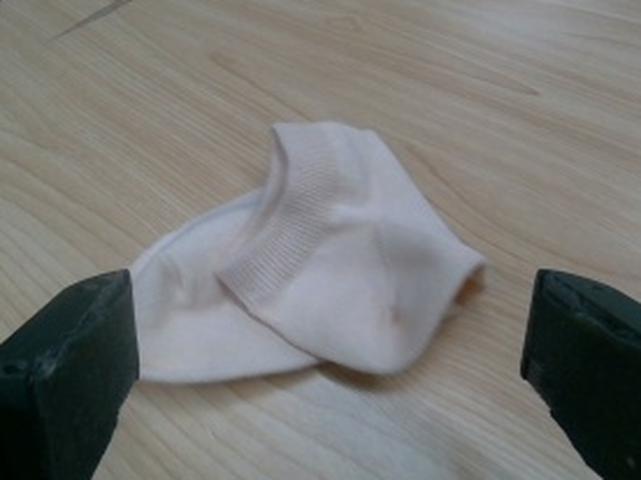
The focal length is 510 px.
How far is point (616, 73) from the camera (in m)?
0.213
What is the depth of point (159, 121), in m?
0.228
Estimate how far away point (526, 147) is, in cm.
19.4
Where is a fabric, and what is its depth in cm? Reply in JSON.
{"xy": [317, 274], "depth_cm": 16.9}
